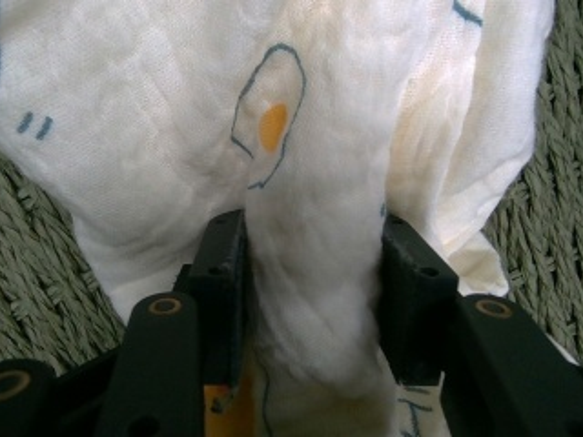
Input: Camera distance of the cloth near (312,301), in cm? Just the number.
Output: 8.3
Input: Could you estimate how far the spot at (547,306) is from the camera, in cm? Just the number.
Output: 13.7
Input: Could you estimate how far the spot at (348,124) is from the camera, in cm? Just the number.
Output: 8.0
